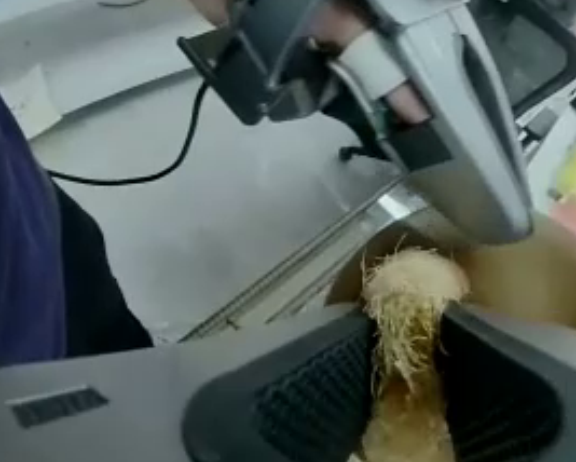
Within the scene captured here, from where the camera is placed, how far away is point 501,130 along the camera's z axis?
4.71 inches

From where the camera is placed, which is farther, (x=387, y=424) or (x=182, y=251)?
(x=182, y=251)

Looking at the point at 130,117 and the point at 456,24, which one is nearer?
the point at 456,24

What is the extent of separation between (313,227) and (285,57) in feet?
3.768

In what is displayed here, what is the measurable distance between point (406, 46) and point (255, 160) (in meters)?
1.268

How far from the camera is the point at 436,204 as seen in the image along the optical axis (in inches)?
4.61

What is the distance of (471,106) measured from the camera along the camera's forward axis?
9.3 cm

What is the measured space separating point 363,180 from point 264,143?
1.433ft

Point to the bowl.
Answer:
[551,281]

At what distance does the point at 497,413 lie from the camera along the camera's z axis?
0.067m

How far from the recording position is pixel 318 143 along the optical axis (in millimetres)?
1379

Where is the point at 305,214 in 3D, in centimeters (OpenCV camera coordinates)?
(6.2, -5.9, 125.5)

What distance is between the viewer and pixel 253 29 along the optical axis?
0.309ft

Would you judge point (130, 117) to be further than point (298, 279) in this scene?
Yes

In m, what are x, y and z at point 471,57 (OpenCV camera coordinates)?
(0.077, -0.075, 0.113)

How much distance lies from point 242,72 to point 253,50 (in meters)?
0.041

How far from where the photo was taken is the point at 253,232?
1.212 m

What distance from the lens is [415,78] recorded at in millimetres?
85

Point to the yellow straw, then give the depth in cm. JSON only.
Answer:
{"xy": [413, 299], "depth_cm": 9.8}
